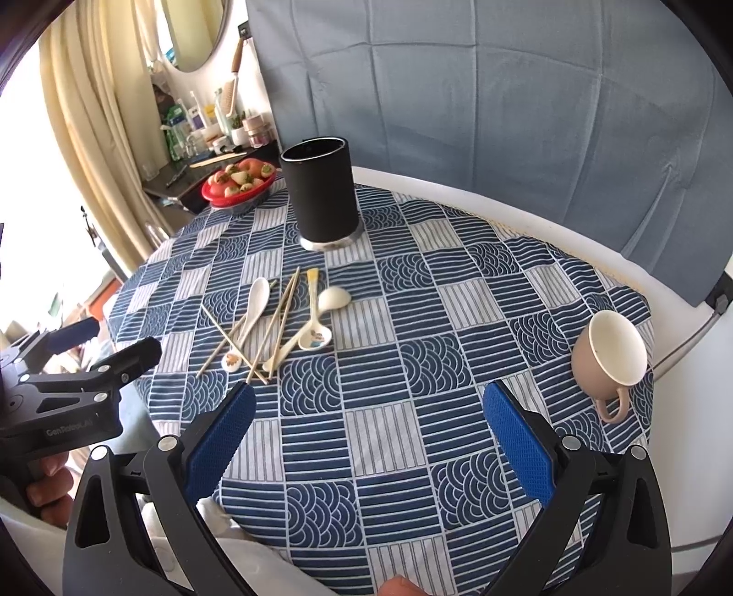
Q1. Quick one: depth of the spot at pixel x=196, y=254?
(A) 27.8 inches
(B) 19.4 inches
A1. (B) 19.4 inches

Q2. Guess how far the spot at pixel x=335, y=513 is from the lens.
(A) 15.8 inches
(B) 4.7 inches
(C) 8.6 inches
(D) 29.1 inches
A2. (C) 8.6 inches

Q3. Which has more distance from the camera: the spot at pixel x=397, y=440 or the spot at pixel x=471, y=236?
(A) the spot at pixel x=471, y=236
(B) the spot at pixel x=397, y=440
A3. (A) the spot at pixel x=471, y=236

